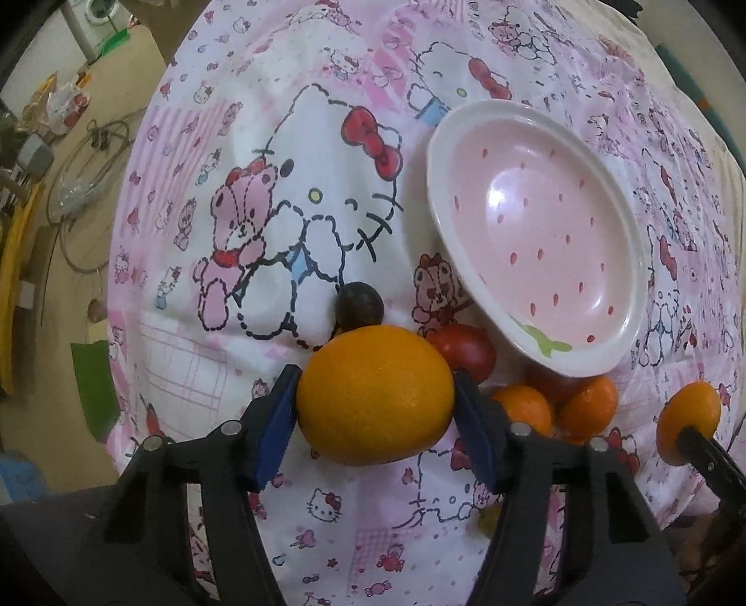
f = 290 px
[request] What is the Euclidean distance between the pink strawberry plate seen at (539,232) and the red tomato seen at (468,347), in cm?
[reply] Roughly 10.8cm
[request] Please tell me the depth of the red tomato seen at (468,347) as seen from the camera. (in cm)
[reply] Roughly 12.4cm
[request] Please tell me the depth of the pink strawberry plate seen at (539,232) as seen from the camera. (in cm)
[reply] Roughly 17.1cm
